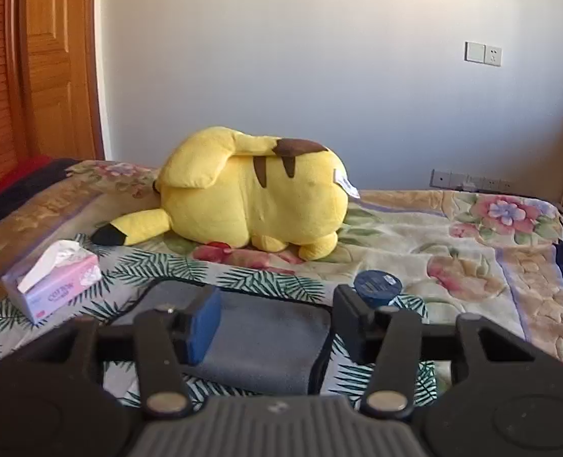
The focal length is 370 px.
The picture puts the towel at pixel (x=267, y=343) at a depth of 47.9 centimetres.
The picture puts the pink tissue box at pixel (x=52, y=286) at a depth of 49.5 centimetres.
The picture puts pixel (x=435, y=103) at a depth of 147.3 centimetres.
The picture puts pixel (x=131, y=218) at a depth of 71.1 centimetres.
The picture puts pixel (x=552, y=185) at a depth of 146.8 centimetres.
